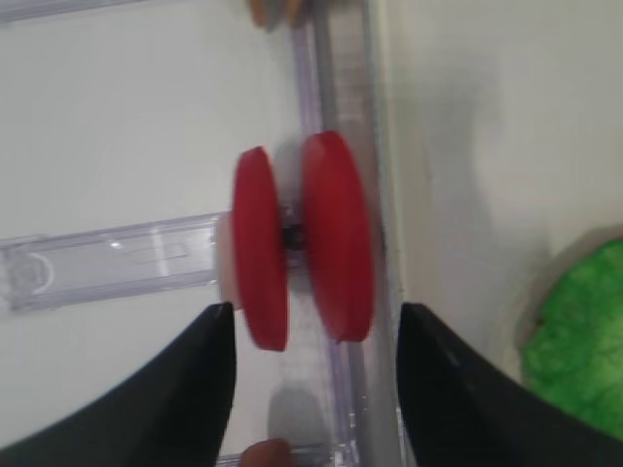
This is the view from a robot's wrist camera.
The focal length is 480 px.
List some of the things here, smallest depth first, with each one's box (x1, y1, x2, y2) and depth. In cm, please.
- red oval object: [232, 148, 288, 351]; 15.7 cm
- red oval object: [303, 131, 375, 341]; 16.2 cm
- green round object: [522, 239, 623, 440]; 22.0 cm
- clear plastic tray: [0, 0, 402, 467]; 23.3 cm

